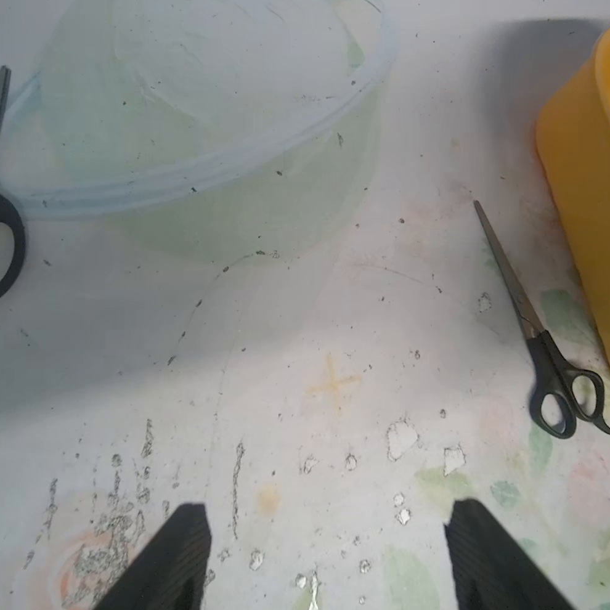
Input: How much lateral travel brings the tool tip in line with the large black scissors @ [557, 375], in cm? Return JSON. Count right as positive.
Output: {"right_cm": 15}
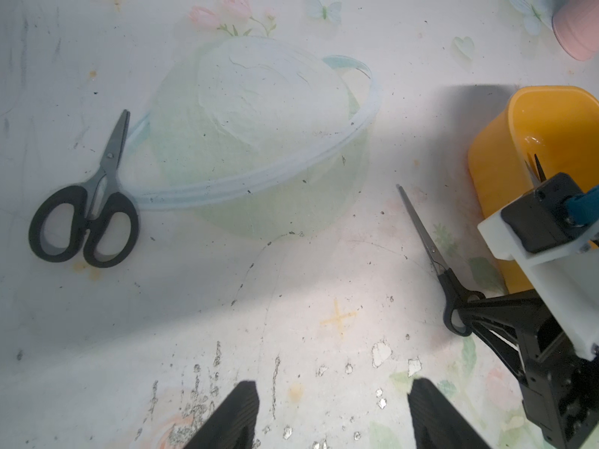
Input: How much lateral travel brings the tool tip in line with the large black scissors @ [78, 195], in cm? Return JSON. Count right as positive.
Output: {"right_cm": -18}
